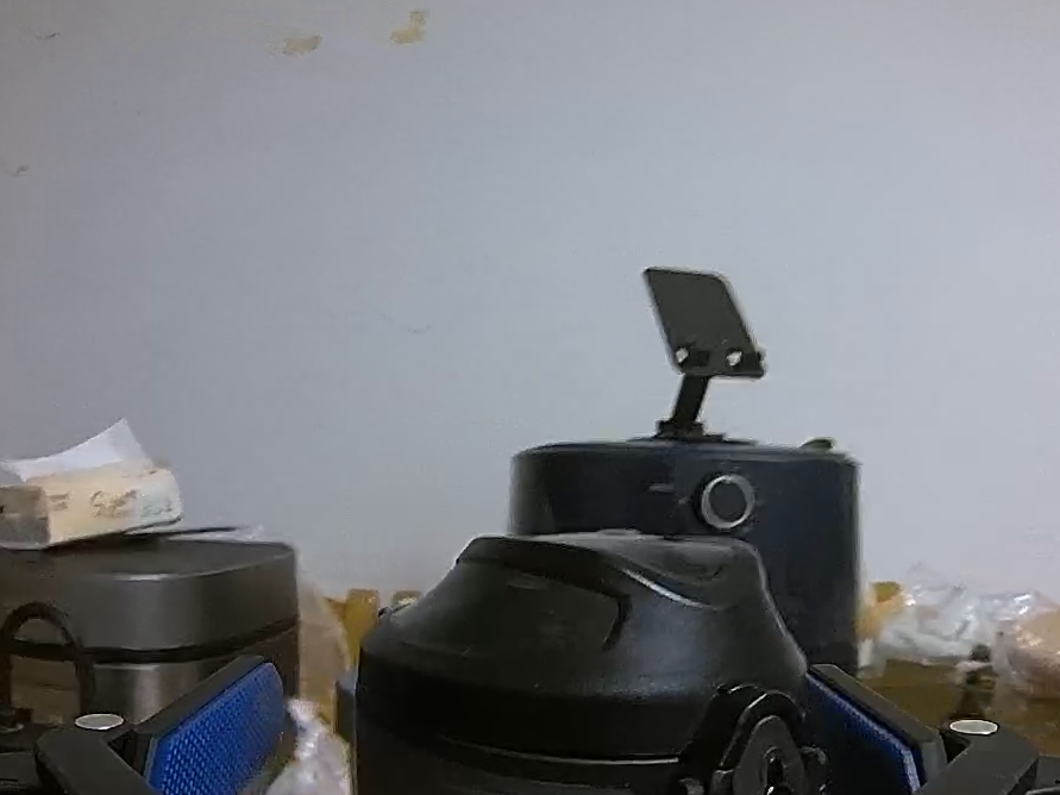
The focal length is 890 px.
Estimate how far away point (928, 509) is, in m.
1.016
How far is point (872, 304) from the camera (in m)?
1.019
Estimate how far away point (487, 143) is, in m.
0.994
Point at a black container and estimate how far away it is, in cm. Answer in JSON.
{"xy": [576, 726], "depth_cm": 9.7}
